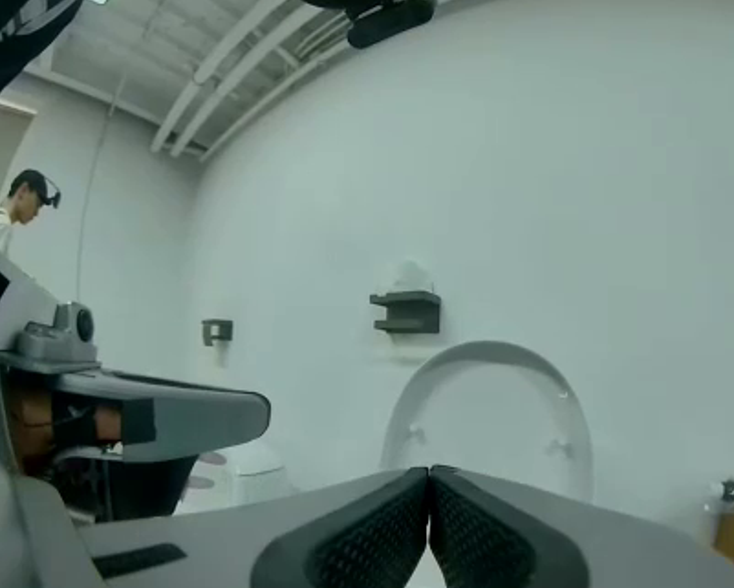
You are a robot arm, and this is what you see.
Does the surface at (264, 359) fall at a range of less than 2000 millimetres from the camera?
Yes.

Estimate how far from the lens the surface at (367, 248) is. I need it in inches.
Roughly 35.9 inches.

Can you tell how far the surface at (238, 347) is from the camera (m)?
Roughly 1.336 metres.

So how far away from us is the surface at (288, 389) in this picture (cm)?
Roughly 104.4 centimetres.

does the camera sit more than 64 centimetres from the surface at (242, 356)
Yes.

